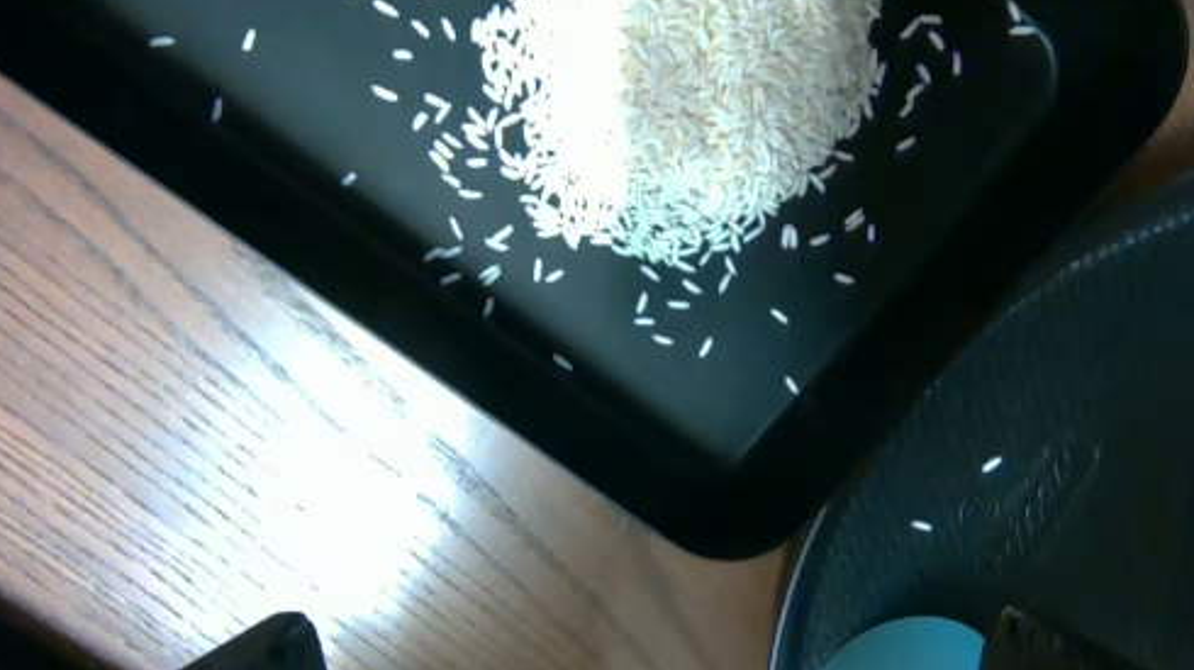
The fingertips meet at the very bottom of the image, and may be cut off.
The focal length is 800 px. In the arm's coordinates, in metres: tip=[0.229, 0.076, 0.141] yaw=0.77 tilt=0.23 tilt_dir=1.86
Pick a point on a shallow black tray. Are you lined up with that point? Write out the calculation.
Shallow black tray: at (724, 456)
Where the gripper would land: (599, 360)
Error right in the image ≈ 0.039 m
Error up in the image ≈ -0.033 m
Image right, in the arm's axes = (cos(yaw), sin(yaw)) = (cos(0.77), sin(0.77)) = (0.718, 0.696)
Image up, in the arm's axes = (-sin(yaw), cos(yaw)) = (-0.696, 0.718)
Move = error right · image right + error up · image up = 0.039 · (0.718, 0.696) + (-0.033) · (-0.696, 0.718) = (0.051, 0.003) m
Goal = tip + move = (0.229, 0.076) + (0.051, 0.003) = (0.280, 0.079) m
Length of the move = √(0.051² + 0.003²) = 0.051 m
Lined up (within 0.02 m)? 0.051 ≥ 0.02, so no
